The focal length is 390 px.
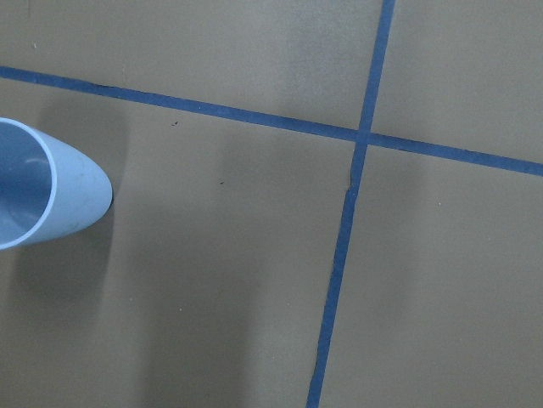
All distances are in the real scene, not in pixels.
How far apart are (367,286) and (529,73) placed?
0.225m

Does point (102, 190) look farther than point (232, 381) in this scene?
No

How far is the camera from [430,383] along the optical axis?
0.323 meters

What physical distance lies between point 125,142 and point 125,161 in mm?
16

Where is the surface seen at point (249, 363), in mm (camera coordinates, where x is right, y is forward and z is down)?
(-19, 329, 134)

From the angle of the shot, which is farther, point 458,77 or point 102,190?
point 458,77

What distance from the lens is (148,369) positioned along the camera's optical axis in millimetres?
331

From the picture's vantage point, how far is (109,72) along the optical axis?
1.116 ft

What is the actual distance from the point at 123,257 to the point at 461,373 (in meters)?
0.299

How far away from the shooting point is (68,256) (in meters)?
0.336

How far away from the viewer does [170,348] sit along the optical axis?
0.331 meters

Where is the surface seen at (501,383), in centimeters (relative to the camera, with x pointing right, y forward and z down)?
(18.8, 32.1, 14.9)

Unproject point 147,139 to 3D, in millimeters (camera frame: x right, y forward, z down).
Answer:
(-108, 337, -54)

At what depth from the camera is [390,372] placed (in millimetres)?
325

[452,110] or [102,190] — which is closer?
[102,190]

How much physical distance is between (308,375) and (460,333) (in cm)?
13.0

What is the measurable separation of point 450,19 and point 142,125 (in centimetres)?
27.7

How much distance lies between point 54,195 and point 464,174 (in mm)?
305

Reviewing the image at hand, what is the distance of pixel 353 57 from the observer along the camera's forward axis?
1.095 ft

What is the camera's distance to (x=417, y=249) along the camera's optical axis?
327mm

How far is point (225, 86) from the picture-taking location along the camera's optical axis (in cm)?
33.6
